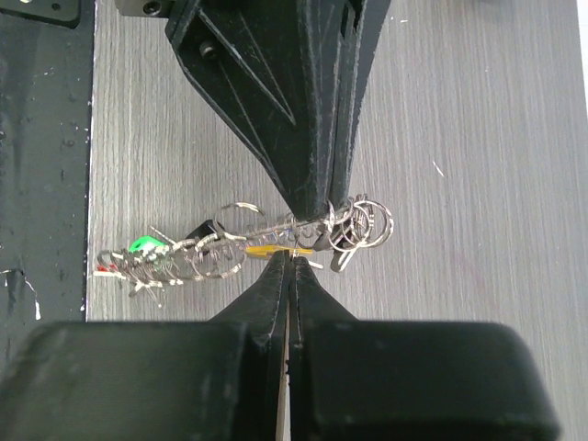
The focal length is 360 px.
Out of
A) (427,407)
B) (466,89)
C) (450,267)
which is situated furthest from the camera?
(466,89)

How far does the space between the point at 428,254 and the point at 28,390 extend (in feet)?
1.397

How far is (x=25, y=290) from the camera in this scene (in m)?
0.265

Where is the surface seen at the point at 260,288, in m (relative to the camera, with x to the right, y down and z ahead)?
(-0.010, 0.020, 0.103)

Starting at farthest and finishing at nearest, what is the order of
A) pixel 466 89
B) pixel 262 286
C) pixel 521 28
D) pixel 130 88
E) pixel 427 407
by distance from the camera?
pixel 521 28 → pixel 466 89 → pixel 130 88 → pixel 262 286 → pixel 427 407

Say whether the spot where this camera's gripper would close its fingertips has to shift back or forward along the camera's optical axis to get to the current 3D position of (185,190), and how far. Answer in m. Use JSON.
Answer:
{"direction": "forward", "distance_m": 0.168}

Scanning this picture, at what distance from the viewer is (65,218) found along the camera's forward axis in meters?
0.280

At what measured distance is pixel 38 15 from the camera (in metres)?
0.281

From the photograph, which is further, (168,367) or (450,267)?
(450,267)

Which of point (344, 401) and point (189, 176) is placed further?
point (189, 176)

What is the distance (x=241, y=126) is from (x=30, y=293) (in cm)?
23.8

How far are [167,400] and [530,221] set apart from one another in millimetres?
570

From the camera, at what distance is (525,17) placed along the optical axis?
529 mm

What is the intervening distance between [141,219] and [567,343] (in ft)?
1.880

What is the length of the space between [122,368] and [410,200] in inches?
16.17

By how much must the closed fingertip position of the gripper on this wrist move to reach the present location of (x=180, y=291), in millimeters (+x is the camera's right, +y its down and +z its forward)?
(-96, 43, 158)

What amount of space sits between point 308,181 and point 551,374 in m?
0.538

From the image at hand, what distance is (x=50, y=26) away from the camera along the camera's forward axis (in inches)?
11.29

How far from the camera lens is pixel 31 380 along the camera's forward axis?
0.031 m

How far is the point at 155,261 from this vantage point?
28.7cm

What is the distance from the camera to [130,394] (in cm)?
3.0

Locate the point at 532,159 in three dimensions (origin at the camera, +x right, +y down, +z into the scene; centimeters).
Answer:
(33.6, -8.6, 50.6)

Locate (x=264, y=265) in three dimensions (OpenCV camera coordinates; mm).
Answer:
(-30, 42, 340)

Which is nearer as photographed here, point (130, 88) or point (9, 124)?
point (9, 124)

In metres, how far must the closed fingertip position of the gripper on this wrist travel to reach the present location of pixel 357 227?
0.040

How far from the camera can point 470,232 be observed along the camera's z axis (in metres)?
0.446

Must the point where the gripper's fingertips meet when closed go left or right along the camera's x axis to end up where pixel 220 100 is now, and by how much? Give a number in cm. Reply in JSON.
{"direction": "left", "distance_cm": 2.6}
